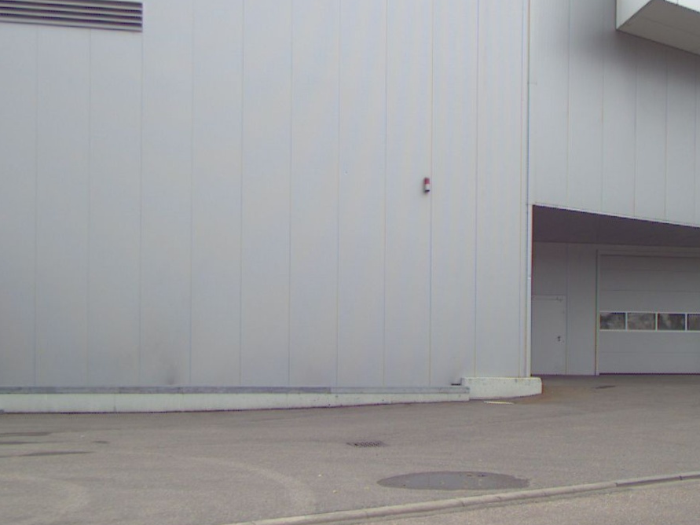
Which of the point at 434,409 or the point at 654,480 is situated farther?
the point at 434,409

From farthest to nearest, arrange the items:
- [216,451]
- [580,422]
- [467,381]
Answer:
[467,381] > [580,422] > [216,451]

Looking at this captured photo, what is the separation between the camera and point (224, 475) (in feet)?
24.8

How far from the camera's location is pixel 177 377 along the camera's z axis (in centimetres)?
1566

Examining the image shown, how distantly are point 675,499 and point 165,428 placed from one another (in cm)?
757

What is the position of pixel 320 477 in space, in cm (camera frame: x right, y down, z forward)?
(-28, 202, 743)

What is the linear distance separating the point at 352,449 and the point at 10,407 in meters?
8.10

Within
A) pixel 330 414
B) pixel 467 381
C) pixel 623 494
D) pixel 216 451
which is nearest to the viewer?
pixel 623 494

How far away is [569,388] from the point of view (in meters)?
16.1

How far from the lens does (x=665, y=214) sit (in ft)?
63.0

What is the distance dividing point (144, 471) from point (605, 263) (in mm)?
18812

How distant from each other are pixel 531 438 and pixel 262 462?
3.97m

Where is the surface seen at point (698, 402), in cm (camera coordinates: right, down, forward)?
(645, 248, 1395)

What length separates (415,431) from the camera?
11180 mm

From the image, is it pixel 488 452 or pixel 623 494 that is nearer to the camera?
pixel 623 494

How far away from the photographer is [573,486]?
294 inches

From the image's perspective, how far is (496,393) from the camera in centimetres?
1625

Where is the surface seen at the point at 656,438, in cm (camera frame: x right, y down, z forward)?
(417, 230, 1022)

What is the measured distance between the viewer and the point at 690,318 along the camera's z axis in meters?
25.6

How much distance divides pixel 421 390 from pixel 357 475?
825cm

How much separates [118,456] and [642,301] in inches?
743

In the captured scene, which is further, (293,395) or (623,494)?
(293,395)

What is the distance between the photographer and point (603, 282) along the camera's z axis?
23.5 m
